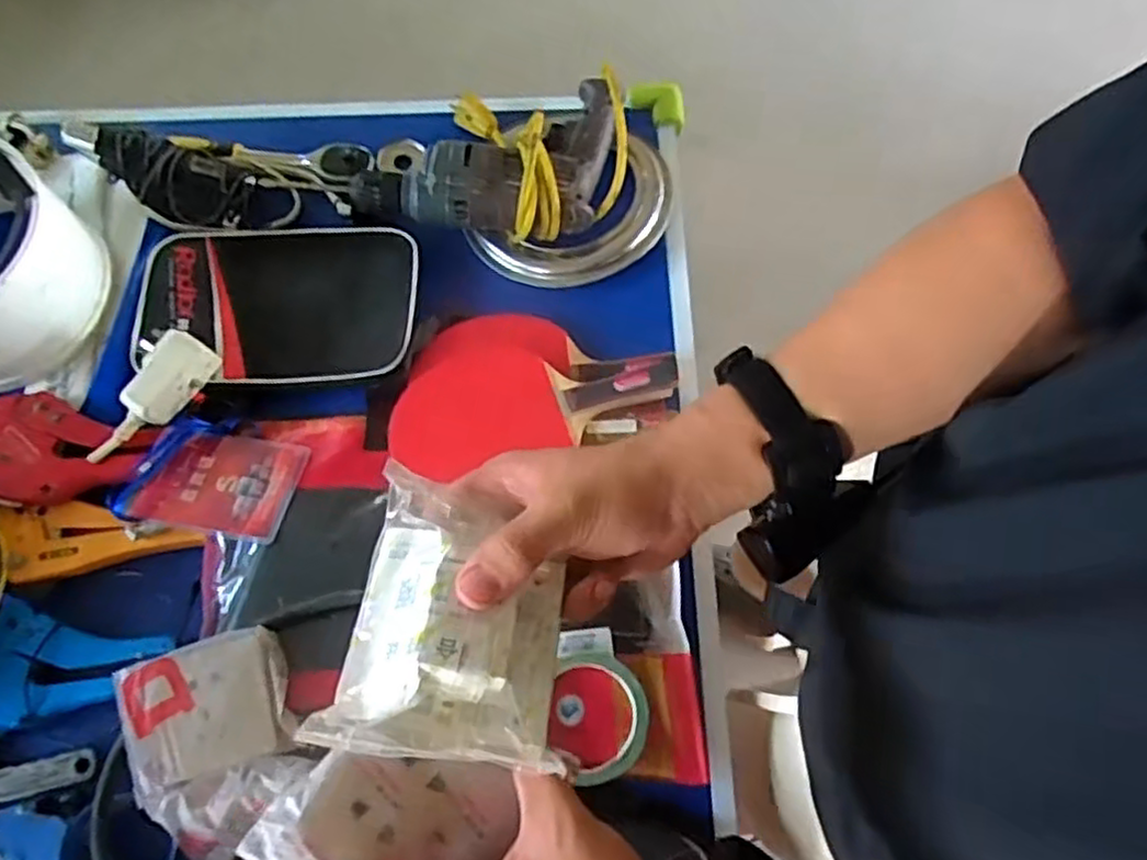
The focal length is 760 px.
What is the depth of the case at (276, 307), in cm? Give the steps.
Opposite edges: (137, 307), (416, 307)
Physical size ≈ 26.8 cm
Apparent size = 416 - 137 = 279 px
Distance from the camera = focal length · physical size / apparent size = 760 · 26.8 / 279 = 73.0 cm
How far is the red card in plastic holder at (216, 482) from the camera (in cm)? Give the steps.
Opposite edges: (137, 491), (284, 516)
Physical size ≈ 12.7 cm
Apparent size = √((284 - 137)² + (516 - 491)²) = 149 px
Distance from the camera = focal length · physical size / apparent size = 760 · 12.7 / 149 = 64.8 cm
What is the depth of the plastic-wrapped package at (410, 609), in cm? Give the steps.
Opposite edges: (392, 460), (392, 758)
Physical size ≈ 12.8 cm
Apparent size = 758 - 460 = 298 px
Distance from the camera = focal length · physical size / apparent size = 760 · 12.8 / 298 = 32.6 cm
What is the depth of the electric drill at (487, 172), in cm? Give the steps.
Opposite edges: (349, 196), (625, 150)
Physical size ≈ 27.3 cm
Apparent size = √((625 - 349)² + (196 - 150)²) = 280 px
Distance from the camera = focal length · physical size / apparent size = 760 · 27.3 / 280 = 74.1 cm
